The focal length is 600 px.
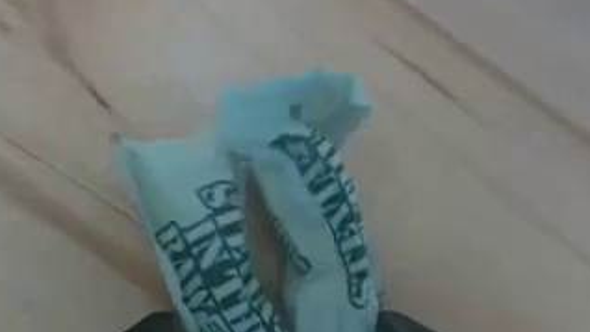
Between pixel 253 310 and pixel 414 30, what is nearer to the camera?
pixel 253 310

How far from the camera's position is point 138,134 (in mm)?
105

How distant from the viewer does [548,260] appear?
117 millimetres

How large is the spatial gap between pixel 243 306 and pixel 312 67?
45 mm

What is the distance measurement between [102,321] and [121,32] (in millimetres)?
51

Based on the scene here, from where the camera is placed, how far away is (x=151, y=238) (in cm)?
10.4

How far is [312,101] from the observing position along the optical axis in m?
0.105

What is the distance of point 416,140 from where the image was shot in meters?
0.115

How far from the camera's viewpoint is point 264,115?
100 mm

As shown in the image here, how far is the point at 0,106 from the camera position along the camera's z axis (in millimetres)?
101

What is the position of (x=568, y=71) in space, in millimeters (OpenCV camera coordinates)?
(50, -17, 121)

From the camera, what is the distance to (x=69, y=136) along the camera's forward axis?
0.337 feet

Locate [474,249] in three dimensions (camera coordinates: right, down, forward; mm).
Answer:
(32, 16, 115)

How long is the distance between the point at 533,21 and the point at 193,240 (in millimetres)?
75

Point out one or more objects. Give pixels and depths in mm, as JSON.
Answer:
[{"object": "crumpled pale green sachet", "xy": [212, 275], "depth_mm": 93}]
